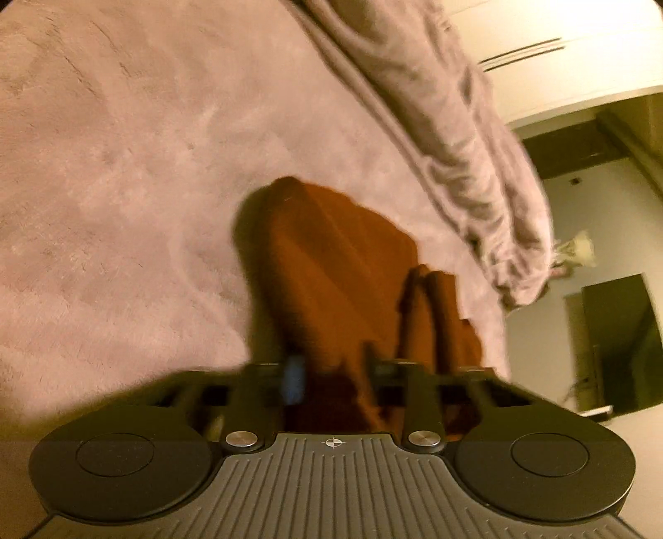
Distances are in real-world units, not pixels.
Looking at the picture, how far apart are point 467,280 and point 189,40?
1.671 ft

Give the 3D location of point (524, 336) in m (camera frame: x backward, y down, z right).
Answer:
(-1.836, 0.439, 1.347)

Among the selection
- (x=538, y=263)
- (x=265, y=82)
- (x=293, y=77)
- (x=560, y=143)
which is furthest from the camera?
(x=560, y=143)

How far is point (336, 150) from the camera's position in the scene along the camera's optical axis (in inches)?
10.47

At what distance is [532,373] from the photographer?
164.2 cm

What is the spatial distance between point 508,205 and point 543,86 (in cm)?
160.7

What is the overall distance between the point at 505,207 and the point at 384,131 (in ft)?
1.10

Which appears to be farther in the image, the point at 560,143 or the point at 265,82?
the point at 560,143

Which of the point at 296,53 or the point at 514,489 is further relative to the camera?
the point at 296,53

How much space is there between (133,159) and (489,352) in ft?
2.00

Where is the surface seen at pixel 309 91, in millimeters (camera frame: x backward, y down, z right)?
(-258, -174, -21)

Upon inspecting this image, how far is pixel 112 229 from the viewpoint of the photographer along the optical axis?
10.6 centimetres

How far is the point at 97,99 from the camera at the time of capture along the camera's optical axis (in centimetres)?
10.1

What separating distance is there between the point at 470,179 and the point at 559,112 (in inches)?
74.77

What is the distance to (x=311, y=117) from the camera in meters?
0.25

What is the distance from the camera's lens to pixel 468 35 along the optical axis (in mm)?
1306

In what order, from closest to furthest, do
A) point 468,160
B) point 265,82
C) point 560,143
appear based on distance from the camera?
point 265,82 → point 468,160 → point 560,143

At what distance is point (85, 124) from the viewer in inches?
3.78

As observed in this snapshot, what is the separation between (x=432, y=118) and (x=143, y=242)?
39.6 centimetres

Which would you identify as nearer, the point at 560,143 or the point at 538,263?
the point at 538,263

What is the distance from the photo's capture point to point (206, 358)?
129mm

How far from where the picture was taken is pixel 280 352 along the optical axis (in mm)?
164

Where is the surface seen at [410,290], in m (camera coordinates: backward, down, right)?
(-0.253, 0.014, 0.066)
